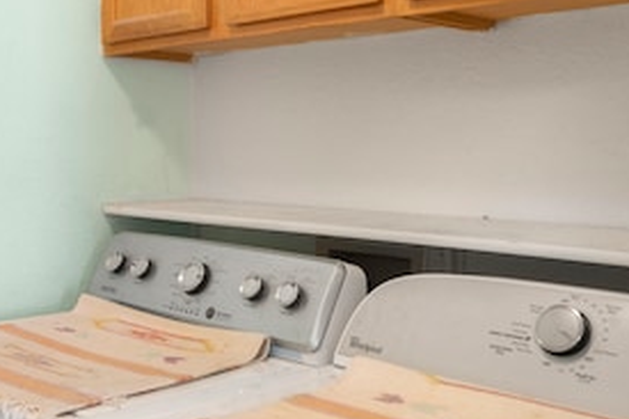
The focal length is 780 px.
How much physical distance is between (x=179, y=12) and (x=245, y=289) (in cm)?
62

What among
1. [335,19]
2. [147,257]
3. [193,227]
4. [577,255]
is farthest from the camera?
[193,227]

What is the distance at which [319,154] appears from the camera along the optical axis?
188 centimetres

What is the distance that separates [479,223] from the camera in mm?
1561

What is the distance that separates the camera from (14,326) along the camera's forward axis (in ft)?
5.25

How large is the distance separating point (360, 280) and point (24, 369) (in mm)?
637

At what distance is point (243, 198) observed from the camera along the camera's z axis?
2.02 meters

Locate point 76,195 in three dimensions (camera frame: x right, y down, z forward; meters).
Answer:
(-0.58, -0.03, 1.85)

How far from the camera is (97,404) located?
1.14 metres

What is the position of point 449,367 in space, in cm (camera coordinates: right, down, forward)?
(20, 24, 130)

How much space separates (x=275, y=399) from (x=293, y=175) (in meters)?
0.79

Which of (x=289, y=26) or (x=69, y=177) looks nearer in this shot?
(x=289, y=26)

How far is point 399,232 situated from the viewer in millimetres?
1416

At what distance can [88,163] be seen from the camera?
187 cm

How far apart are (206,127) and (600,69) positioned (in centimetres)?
99

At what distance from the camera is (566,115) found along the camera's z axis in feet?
5.07

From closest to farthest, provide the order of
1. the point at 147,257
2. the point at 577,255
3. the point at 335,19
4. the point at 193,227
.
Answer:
the point at 577,255
the point at 335,19
the point at 147,257
the point at 193,227

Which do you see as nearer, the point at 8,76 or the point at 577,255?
the point at 577,255

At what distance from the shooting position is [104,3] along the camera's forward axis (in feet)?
6.10

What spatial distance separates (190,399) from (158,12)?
0.91 metres

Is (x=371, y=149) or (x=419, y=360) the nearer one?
(x=419, y=360)

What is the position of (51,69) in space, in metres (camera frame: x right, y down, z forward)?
(-0.62, -0.33, 1.78)

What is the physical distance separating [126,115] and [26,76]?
0.30 metres
